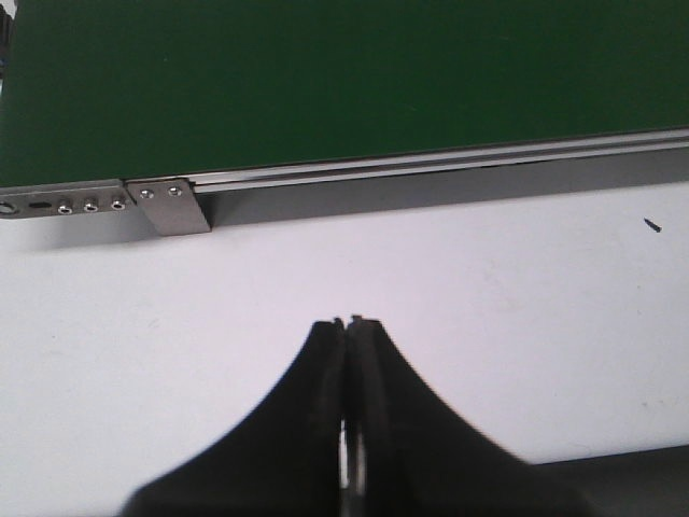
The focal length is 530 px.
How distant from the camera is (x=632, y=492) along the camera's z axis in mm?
295

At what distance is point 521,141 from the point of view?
1.018 ft

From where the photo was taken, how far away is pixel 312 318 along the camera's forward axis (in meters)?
0.33

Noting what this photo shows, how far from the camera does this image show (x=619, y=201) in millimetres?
371

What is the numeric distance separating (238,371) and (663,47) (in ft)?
1.11

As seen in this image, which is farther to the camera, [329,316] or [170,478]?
[329,316]

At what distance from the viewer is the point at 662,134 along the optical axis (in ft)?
1.03

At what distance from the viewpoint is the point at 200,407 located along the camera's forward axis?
310 mm

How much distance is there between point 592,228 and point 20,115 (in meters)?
0.37

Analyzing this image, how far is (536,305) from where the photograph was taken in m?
0.34

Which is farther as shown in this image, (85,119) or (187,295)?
(187,295)

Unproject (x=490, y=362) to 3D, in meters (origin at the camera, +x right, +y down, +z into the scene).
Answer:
(0.088, 0.078, 0.324)

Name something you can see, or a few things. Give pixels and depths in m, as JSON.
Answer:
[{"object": "white table", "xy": [518, 312], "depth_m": 0.337}]

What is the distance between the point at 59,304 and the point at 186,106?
14.8cm

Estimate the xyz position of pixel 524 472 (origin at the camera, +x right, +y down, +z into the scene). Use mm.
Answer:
(22, 29, 65)

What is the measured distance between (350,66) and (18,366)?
0.888ft

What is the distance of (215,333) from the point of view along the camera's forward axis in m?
0.33

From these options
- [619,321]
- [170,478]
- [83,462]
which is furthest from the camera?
[619,321]
